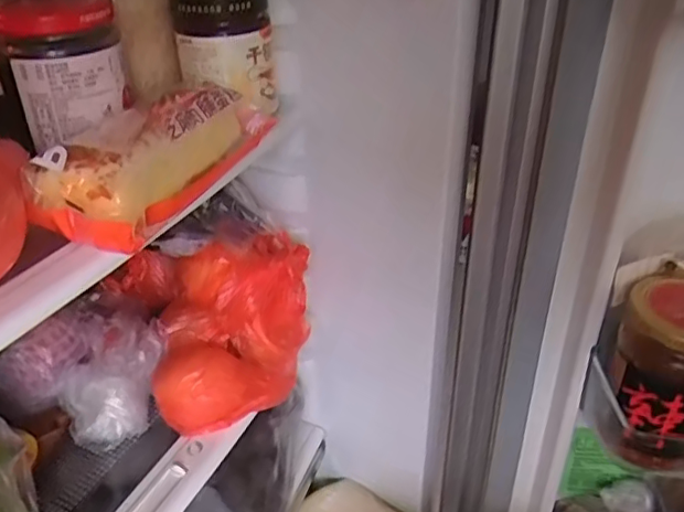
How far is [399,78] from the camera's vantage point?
43.2 centimetres

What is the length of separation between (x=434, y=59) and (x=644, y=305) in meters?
0.203

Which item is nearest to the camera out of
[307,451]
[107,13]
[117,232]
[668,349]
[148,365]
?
[117,232]

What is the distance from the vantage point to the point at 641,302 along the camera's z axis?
0.399m

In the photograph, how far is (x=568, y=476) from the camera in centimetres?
58.6

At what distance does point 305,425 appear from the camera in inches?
24.91

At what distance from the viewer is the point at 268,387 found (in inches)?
17.58

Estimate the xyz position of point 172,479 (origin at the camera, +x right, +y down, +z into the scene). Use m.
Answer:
(-0.109, 0.144, 0.409)

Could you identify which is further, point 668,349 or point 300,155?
point 300,155

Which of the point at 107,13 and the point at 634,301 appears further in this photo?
the point at 634,301

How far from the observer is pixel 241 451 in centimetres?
50.5

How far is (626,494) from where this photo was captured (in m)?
0.561

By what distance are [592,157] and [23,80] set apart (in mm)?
332

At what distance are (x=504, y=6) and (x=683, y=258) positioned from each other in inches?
7.94

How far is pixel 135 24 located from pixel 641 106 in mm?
303

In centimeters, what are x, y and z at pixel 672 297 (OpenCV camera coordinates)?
(20.8, 2.6, 39.8)

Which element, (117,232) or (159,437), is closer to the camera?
(117,232)

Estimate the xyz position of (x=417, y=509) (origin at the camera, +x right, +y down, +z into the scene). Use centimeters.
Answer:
(7.8, 26.2, 65.4)

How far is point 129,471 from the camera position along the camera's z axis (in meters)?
0.472

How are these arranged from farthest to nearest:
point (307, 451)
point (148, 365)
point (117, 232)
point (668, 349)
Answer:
point (307, 451) → point (148, 365) → point (668, 349) → point (117, 232)

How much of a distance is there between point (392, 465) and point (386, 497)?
3.9cm

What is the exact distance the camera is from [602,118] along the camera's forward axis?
0.353m

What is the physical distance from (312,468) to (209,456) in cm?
24.4
